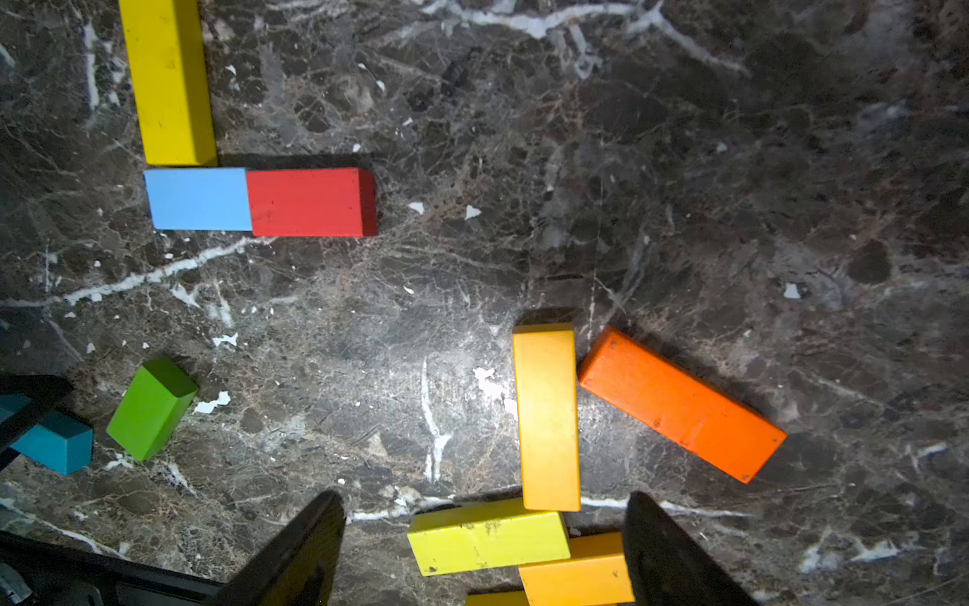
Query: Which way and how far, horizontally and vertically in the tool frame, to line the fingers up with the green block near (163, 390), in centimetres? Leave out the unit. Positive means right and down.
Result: -18.9, 4.1
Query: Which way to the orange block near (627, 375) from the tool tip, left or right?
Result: right
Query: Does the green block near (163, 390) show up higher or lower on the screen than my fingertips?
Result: higher
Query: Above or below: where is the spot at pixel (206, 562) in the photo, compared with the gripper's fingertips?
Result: below
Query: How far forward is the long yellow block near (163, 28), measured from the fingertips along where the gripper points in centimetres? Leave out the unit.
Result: 12.9
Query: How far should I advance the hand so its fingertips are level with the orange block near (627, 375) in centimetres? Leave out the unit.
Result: 6.4
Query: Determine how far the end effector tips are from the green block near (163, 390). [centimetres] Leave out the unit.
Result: 21.5
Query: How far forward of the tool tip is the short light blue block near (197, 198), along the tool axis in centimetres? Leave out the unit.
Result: 11.1
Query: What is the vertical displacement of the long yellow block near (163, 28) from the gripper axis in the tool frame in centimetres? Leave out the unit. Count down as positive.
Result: -12.6
